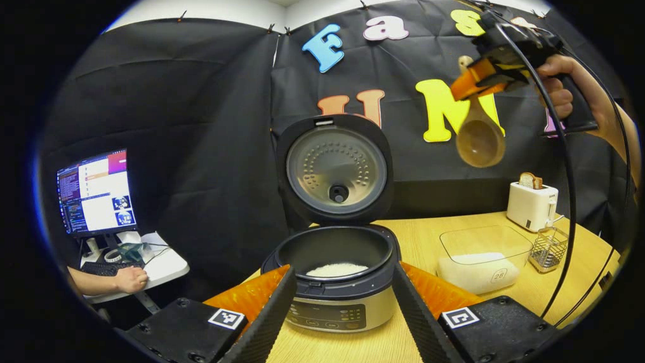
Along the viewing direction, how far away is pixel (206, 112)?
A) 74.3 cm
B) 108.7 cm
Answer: A
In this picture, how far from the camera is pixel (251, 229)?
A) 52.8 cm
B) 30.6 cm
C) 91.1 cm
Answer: C
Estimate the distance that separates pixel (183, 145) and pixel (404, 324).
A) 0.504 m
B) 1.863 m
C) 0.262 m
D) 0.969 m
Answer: D
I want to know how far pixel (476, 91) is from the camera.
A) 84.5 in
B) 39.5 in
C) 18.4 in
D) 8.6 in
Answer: D
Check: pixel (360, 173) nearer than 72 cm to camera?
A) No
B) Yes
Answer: B
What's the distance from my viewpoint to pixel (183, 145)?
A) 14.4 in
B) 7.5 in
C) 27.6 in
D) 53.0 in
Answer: C
